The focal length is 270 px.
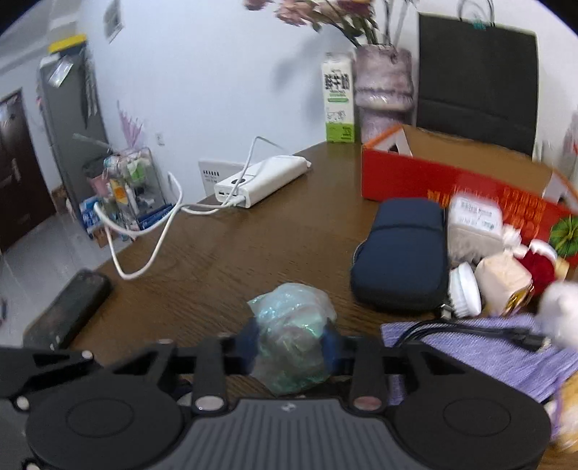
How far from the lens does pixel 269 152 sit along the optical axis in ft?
2.91

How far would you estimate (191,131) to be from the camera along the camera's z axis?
3.613 feet

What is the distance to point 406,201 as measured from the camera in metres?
0.24

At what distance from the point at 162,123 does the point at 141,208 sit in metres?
0.65

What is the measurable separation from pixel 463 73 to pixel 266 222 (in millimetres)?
454

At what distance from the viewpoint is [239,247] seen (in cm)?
28.1

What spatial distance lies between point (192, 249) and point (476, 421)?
0.30 metres

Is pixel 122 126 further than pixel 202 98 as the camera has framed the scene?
Yes

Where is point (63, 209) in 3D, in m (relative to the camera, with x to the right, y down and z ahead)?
(-2.743, -0.607, 2.330)

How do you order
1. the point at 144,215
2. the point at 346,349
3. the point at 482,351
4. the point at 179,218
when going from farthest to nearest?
the point at 144,215
the point at 179,218
the point at 482,351
the point at 346,349

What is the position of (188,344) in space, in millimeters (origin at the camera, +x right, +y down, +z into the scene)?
(-78, 64, 188)

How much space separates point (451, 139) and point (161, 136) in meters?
1.45

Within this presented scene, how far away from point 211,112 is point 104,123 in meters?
1.78

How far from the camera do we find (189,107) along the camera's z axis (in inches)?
40.09

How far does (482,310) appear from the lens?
178 millimetres

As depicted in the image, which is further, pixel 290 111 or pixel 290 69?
pixel 290 111

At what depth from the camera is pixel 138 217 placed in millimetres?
1607

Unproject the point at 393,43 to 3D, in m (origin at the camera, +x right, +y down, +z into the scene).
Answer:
(0.200, -0.423, 0.371)

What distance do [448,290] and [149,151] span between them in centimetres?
175.1

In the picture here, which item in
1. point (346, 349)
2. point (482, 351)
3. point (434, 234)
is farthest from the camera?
point (434, 234)

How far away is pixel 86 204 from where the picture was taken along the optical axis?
211.2 cm

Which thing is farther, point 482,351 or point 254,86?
point 254,86

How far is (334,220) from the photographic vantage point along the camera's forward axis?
1.006ft
